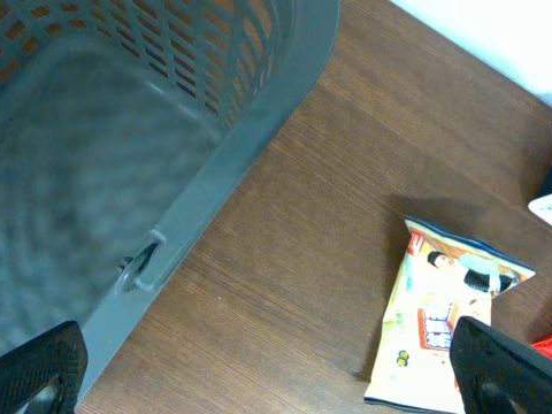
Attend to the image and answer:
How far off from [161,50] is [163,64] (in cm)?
2.3

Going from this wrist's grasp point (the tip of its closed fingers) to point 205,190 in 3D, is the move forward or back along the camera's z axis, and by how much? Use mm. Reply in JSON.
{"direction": "forward", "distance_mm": 48}

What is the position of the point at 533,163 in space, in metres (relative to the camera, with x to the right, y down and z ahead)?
(0.329, -0.055, 0.477)

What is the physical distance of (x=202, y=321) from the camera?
410 mm

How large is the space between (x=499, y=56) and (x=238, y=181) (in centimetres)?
48.1

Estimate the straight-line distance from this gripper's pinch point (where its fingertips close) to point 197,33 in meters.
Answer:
0.253

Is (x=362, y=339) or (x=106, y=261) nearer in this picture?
(x=106, y=261)

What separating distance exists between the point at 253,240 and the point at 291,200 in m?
0.064

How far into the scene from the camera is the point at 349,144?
454mm

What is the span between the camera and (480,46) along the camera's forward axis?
18.82 inches

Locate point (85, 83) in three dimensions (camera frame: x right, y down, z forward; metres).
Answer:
(-0.202, -0.131, 0.391)

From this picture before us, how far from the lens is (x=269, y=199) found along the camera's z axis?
0.435m

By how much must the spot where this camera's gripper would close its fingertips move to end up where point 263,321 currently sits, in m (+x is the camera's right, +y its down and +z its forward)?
(-0.012, 0.094, 0.323)

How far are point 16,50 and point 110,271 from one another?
0.766 feet

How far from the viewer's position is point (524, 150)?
1.571ft

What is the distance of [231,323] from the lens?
1.356 feet

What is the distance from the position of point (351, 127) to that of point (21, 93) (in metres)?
0.363

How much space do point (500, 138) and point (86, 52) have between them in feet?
1.647

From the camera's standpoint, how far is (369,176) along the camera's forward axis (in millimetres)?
452

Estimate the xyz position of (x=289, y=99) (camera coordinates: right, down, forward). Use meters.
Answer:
(0.005, -0.044, 0.153)

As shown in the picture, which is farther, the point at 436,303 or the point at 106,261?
the point at 436,303

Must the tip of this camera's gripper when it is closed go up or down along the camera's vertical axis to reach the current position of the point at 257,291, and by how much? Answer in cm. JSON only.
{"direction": "down", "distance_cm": 6.1}

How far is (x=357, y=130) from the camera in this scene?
0.458 m

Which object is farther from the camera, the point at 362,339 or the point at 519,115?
the point at 519,115

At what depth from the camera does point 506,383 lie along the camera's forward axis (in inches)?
2.90
